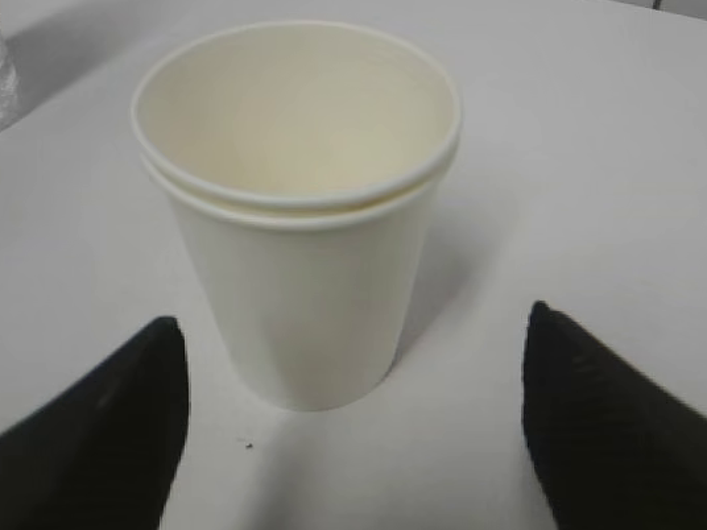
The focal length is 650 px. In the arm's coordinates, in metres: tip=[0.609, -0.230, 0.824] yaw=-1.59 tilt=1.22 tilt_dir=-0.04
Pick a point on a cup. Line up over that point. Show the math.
Cup: pixel (301, 206)
Spot straight below the gripper: (342, 501)
Offset right in the image ≈ -0.010 m
Offset up in the image ≈ 0.021 m
Image right, in the arm's axes = (cos(yaw), sin(yaw)) = (cos(-1.59), sin(-1.59)) = (-0.019, -1.000)
Image up, in the arm's axes = (-sin(yaw), cos(yaw)) = (1.000, -0.019)
Move = offset right × image right + offset up × image up = -0.010 × (-0.019, -1.000) + 0.021 × (1.000, -0.019) = (0.021, 0.010) m
Goal = tip + move = (0.609, -0.230) + (0.021, 0.010) = (0.630, -0.220) m
Distance to move = √(0.021² + 0.010²) = 0.023 m
Lined up to begin with (within 0.02 m)? 0.023 ≥ 0.02, so no
